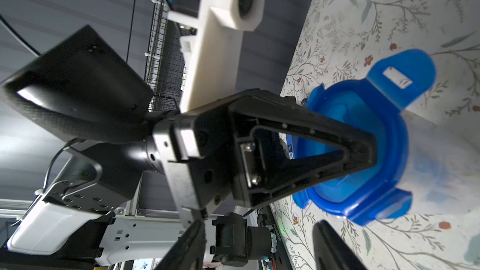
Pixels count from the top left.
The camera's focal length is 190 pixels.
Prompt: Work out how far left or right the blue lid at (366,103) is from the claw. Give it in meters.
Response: right: 0.062 m

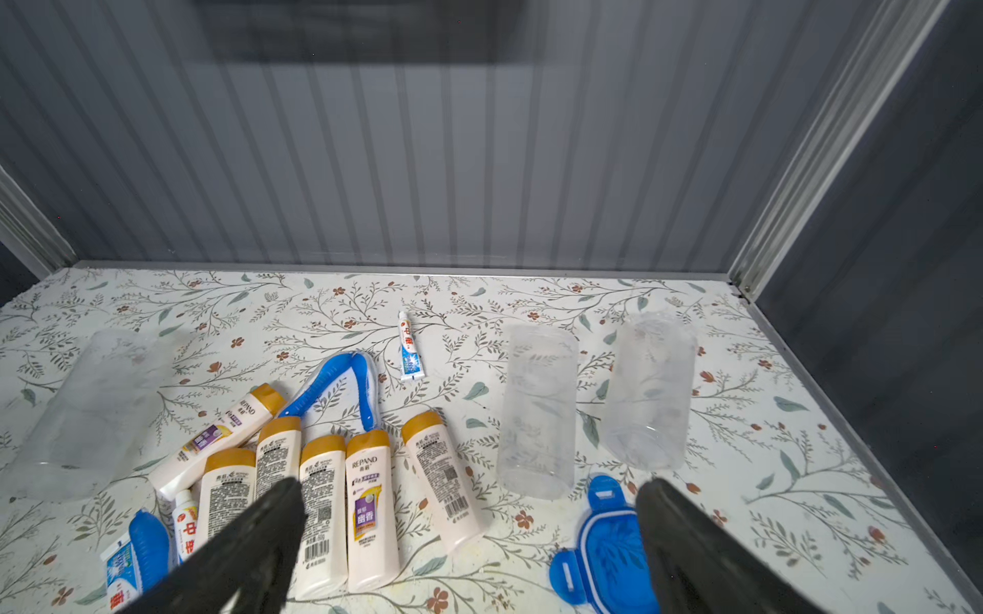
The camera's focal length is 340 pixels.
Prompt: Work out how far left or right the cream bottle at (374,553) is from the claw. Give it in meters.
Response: left: 0.082 m

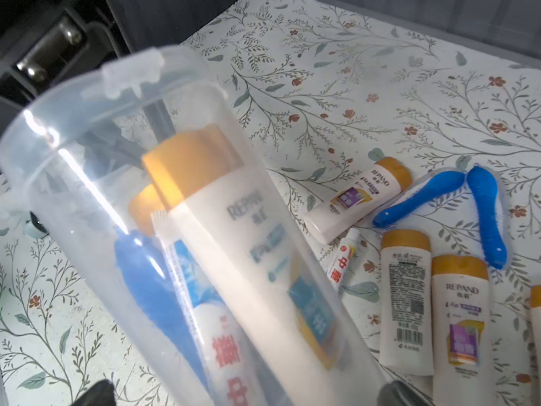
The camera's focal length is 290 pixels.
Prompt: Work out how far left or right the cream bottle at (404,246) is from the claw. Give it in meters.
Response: right: 0.143 m

